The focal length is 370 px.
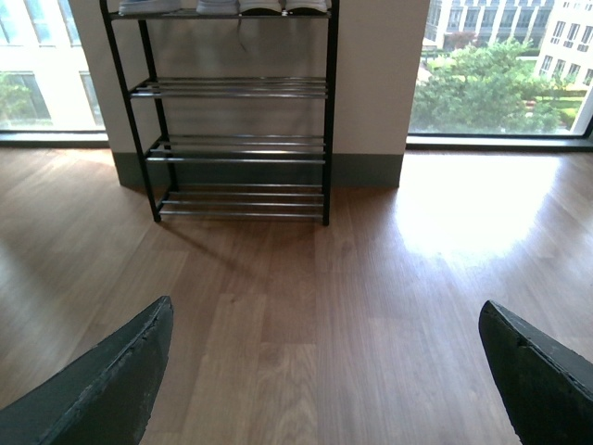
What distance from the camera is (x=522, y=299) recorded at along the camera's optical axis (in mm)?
809

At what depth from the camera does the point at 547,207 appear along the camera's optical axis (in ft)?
3.67

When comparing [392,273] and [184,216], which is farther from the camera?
[184,216]

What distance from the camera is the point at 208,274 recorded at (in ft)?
2.93

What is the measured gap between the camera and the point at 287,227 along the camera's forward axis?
1058mm

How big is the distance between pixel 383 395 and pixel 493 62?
121.8 cm

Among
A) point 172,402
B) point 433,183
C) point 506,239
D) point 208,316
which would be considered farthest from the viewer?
point 433,183

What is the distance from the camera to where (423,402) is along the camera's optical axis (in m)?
0.62

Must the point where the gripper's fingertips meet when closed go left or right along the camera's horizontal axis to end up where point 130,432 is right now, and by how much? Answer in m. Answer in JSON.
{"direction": "left", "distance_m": 0.043}

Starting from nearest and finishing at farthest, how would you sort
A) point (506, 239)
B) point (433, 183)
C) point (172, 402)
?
point (172, 402)
point (506, 239)
point (433, 183)

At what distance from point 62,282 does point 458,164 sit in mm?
1329

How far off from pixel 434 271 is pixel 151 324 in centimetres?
89.0

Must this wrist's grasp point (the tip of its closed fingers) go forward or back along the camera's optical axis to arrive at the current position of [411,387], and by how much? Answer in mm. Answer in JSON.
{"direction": "forward", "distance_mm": 540}

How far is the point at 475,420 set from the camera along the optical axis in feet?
1.94

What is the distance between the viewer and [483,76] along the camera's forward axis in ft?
4.32

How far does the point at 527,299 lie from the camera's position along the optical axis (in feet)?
2.65

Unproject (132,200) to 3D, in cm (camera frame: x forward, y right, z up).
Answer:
(119.8, -53.4, 8.6)

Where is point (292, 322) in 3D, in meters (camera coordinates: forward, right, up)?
(0.768, -0.009, -0.198)

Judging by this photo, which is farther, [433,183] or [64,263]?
[433,183]

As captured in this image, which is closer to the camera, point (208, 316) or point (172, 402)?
point (172, 402)

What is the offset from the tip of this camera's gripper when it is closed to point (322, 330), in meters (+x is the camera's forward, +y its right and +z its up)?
(0.647, 0.045, -0.187)

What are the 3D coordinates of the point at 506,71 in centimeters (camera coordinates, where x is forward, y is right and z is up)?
(130.1, 74.6, 55.2)

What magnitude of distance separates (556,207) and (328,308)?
828mm

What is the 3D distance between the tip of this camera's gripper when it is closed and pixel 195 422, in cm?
60.4

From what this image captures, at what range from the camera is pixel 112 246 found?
0.99 meters

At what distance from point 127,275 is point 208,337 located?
29.7cm

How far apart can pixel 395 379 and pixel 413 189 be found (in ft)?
2.43
